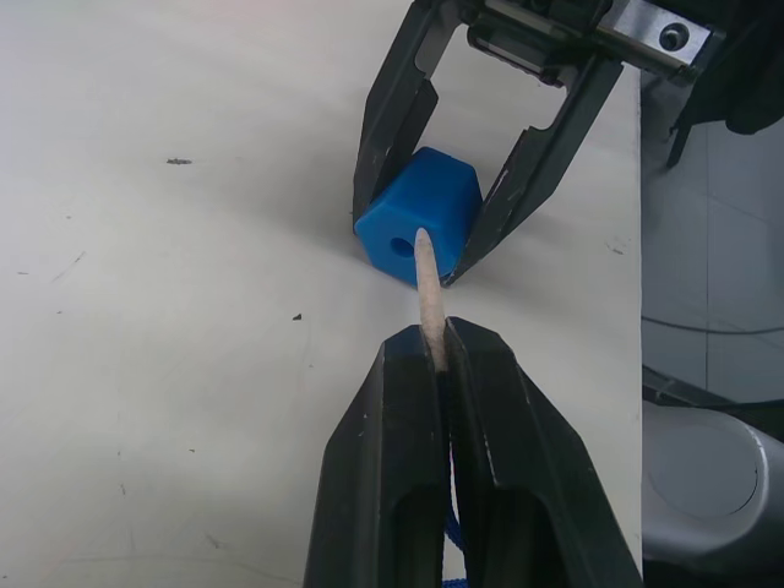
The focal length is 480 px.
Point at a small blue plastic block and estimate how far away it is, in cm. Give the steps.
Position in the image: (434, 195)
Edge pixels: (392, 275), (446, 154)
Size in the image = √((446 - 392)² + (275 - 154)²) = 133 px
True size ≈ 4.3 cm
Distance from the camera = focal length · true size / size in the image = 480 · 4.3 / 133 = 15.5 cm
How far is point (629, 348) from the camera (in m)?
0.160
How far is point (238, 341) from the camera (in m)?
0.148
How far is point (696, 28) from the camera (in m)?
0.110
